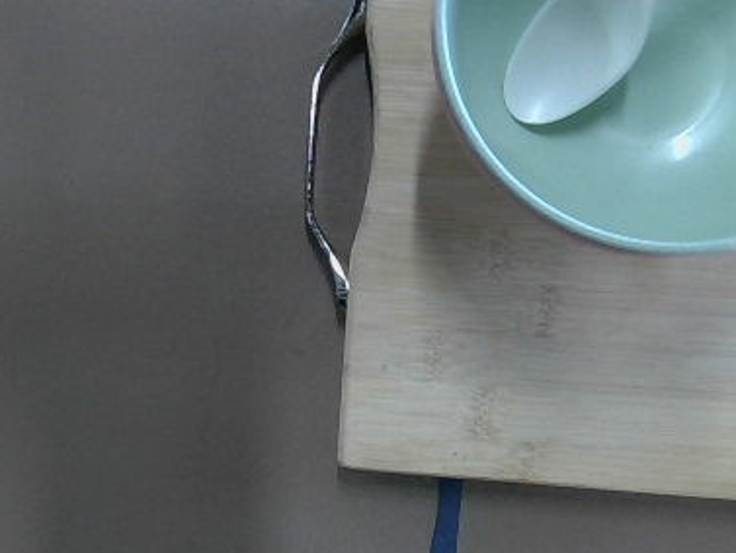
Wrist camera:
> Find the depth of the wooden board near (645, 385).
About 326mm.
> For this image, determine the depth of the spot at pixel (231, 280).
About 343mm.
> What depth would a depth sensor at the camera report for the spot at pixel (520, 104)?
About 300mm.
